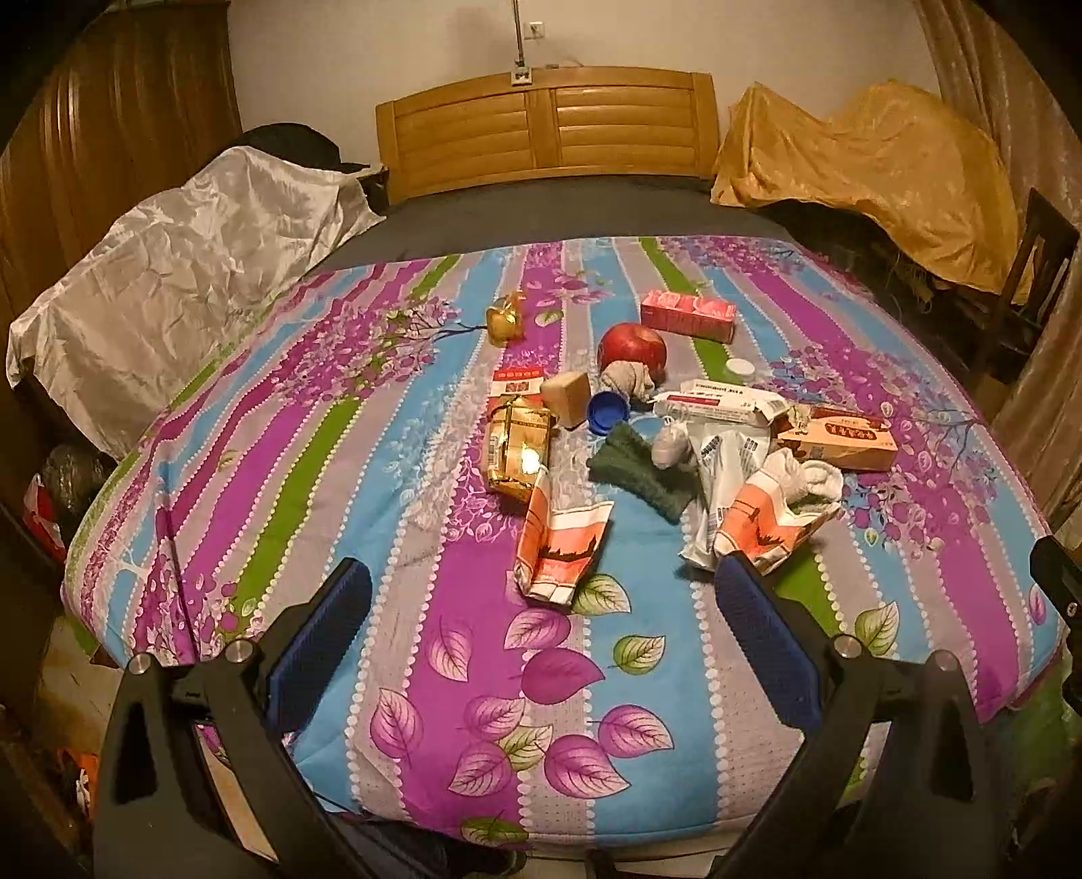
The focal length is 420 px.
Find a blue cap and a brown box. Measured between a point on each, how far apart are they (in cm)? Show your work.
Blue cap: pixel (609, 411), depth: about 39.0 cm
Brown box: pixel (839, 440), depth: about 31.8 cm
Offset across the image: about 21.6 cm
Depth offset = 39.0 - 31.8 = 7.2 cm
Straight-line distance = sqrt(offset across the image^2 + depth offset^2) = sqrt(21.6^2 + 7.2^2) = 22.8 cm
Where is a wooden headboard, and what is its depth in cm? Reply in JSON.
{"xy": [548, 129], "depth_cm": 138.8}
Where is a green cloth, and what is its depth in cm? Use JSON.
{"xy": [640, 470], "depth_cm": 33.1}
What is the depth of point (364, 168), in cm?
144.0
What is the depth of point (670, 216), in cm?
102.1
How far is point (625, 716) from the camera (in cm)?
20.8
